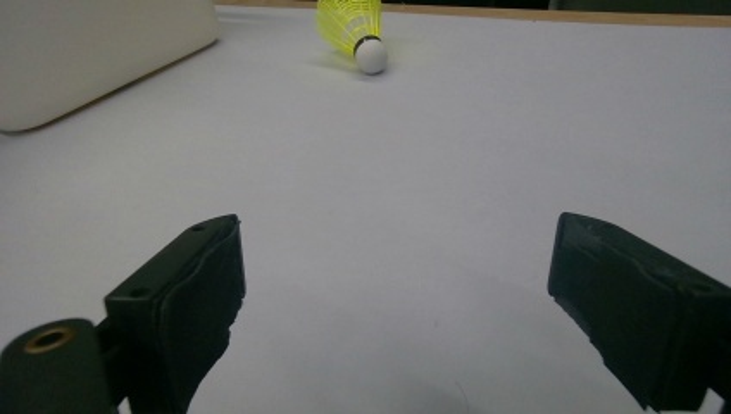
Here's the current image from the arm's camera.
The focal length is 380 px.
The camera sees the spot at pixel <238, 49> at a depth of 41.3 cm.
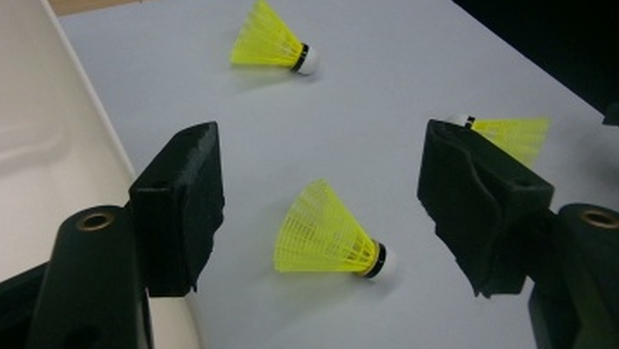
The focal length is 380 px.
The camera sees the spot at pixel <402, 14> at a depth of 48.3 cm.
